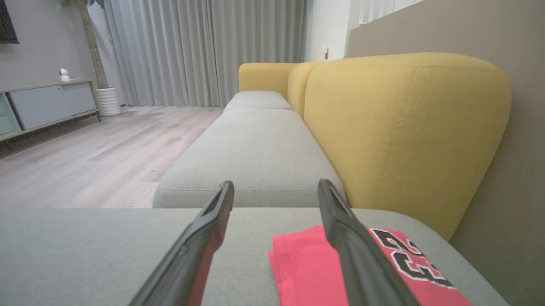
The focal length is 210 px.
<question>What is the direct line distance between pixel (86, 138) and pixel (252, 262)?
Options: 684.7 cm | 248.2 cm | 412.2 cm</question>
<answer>248.2 cm</answer>
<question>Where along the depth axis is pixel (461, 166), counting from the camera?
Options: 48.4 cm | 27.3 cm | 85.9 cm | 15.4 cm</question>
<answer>48.4 cm</answer>
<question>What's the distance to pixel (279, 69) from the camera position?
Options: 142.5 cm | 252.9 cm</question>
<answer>252.9 cm</answer>
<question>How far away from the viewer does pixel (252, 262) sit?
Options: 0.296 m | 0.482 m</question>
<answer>0.296 m</answer>
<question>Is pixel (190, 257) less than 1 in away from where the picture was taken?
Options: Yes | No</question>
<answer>No</answer>
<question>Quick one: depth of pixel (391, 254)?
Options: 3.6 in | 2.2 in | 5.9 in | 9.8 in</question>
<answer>9.8 in</answer>
